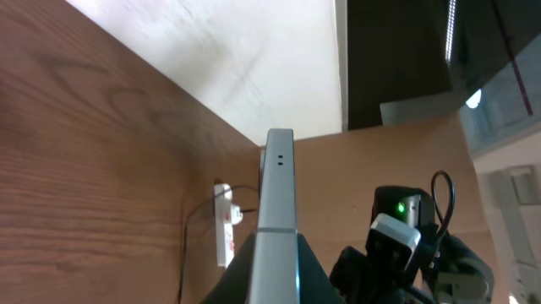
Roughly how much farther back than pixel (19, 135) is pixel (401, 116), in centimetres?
74.4 cm.
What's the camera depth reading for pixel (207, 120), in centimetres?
75.2 cm.
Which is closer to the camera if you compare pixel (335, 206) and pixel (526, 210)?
Pixel (335, 206).
